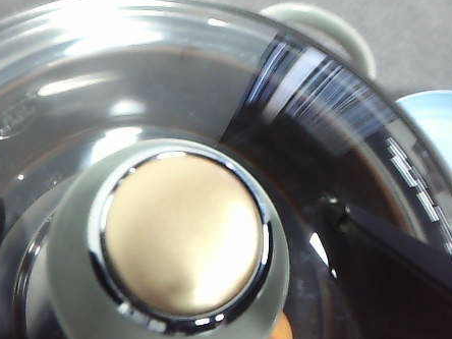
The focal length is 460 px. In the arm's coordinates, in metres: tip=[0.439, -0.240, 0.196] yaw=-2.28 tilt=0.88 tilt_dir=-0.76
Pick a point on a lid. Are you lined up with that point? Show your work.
Lid: at (78, 78)
Where the gripper would land if lowered straight down: (162, 211)
Gap right in the image: about -0.035 m
Gap up in the image: about 0.077 m
Image right, in the arm's axes = (cos(yaw), sin(yaw)) = (cos(-2.28), sin(-2.28)) = (-0.651, -0.759)
Image up, in the arm's axes = (-sin(yaw), cos(yaw)) = (0.759, -0.651)
Move = gap right * image right + gap up * image up = -0.035 * (-0.651, -0.759) + 0.077 * (0.759, -0.651) = (0.081, -0.024) m
Goal = tip + move = (0.439, -0.240) + (0.081, -0.024) = (0.520, -0.264) m
Length of the move = sqrt(0.081^2 + (-0.024)^2) = 0.084 m
Lined up (within 0.02 m)? 0.084 >= 0.02, so no
